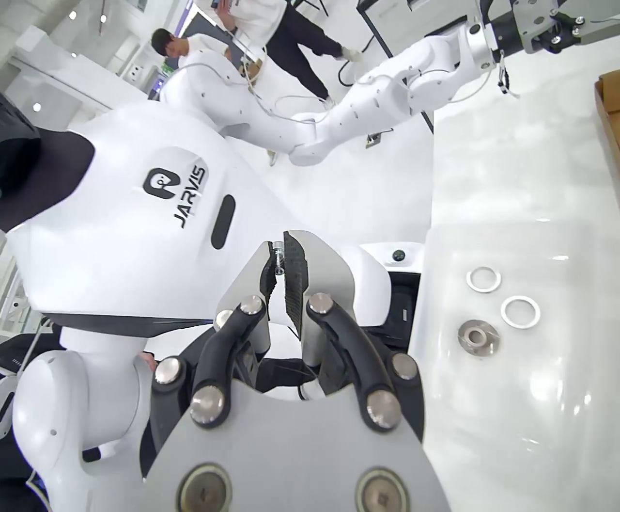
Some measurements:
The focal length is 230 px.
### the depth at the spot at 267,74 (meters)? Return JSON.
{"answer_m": 4.000}

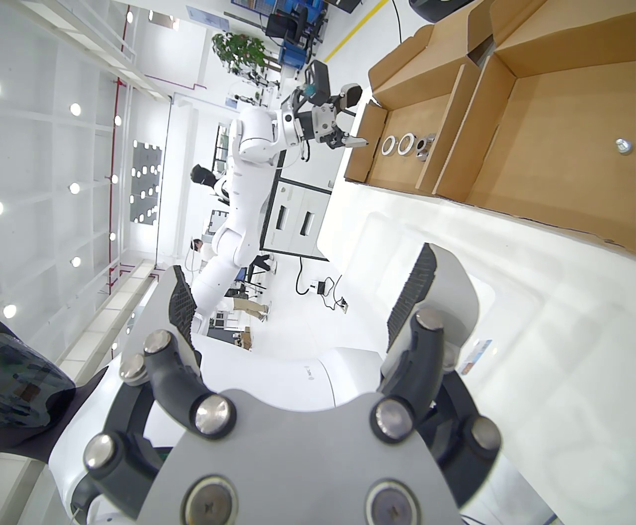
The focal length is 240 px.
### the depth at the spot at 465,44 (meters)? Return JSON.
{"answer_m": 0.351}

